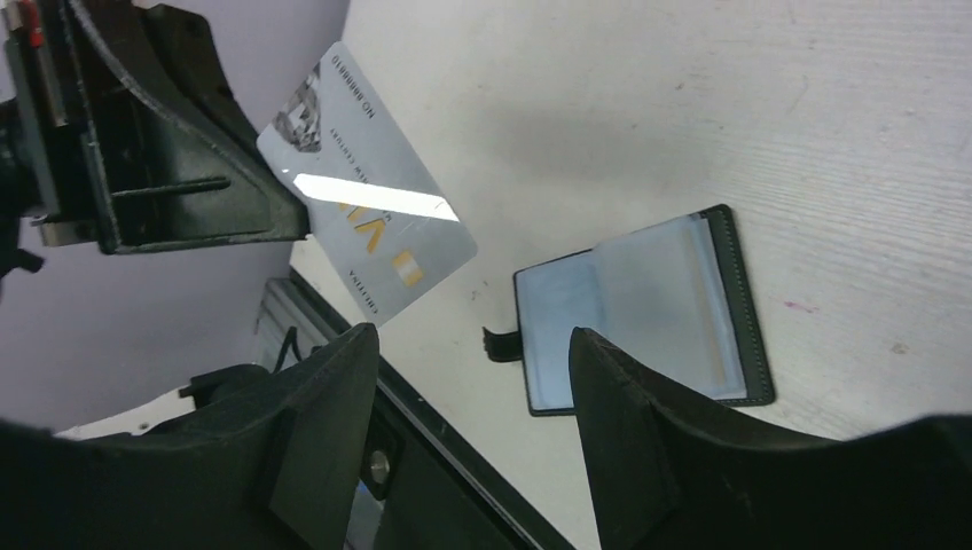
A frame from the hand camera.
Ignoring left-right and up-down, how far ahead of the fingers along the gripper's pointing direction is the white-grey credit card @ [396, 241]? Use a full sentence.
The white-grey credit card lies ahead of the gripper tips, along the gripper axis, by 3.6 centimeters.
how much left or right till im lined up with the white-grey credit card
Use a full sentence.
The left/right displacement of the white-grey credit card relative to the tool tip is 2.6 centimeters left.
